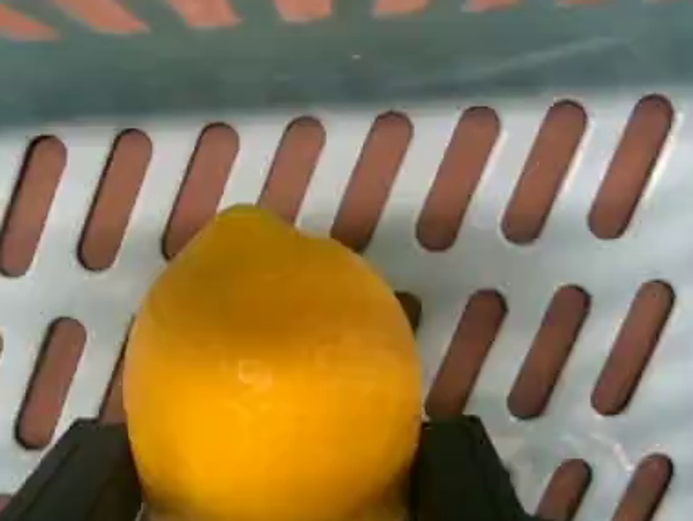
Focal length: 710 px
From where this photo was taken, how far away is the spot at [237, 15]? -> 0.142 m.
In this picture, how far from the camera is the spot at [35, 136]? -> 0.174 m.
depth from camera for the spot at [376, 155] -> 0.177 m.
Where along the depth axis is the spot at [68, 188], counting from the camera? -> 0.176 m.
Where along the depth axis is the spot at [263, 166], counting from the camera? -> 0.177 m.
Range to the spot at [585, 296]? -> 0.186 m.
